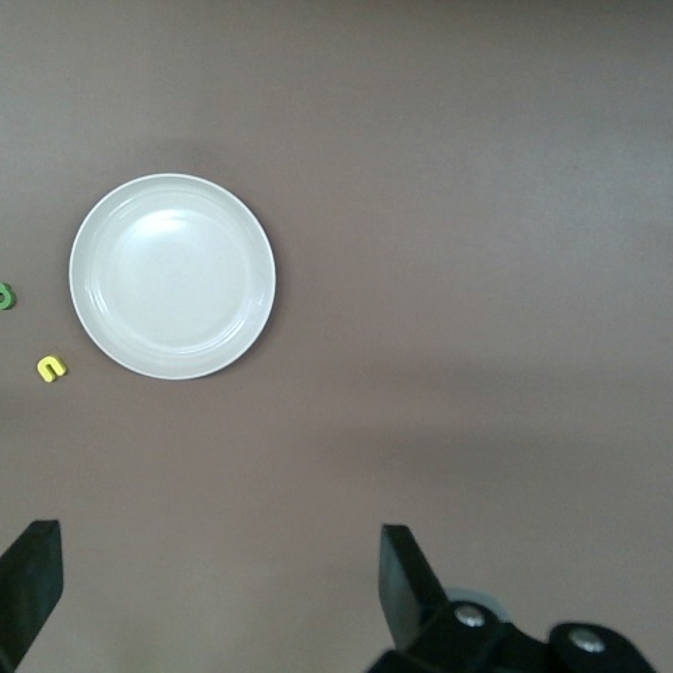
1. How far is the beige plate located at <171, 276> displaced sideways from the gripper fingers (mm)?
Left 75 mm
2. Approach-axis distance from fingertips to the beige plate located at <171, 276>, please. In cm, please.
39.0 cm
